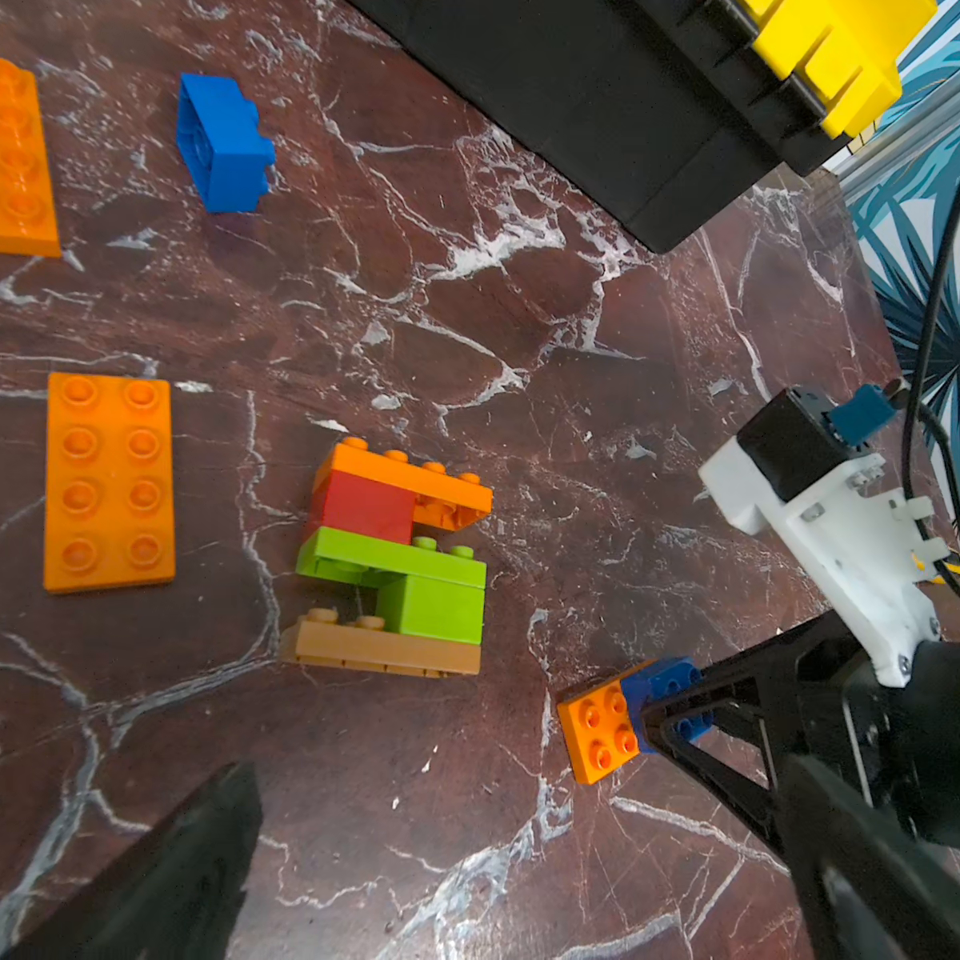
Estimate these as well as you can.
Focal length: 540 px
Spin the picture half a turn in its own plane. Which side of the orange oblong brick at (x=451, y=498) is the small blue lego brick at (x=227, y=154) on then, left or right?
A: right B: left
A

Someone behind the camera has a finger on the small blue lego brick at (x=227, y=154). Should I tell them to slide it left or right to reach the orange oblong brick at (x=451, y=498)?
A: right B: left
A

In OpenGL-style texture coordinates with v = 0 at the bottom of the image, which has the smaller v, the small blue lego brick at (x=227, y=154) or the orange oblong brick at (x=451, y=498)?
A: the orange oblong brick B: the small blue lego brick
A

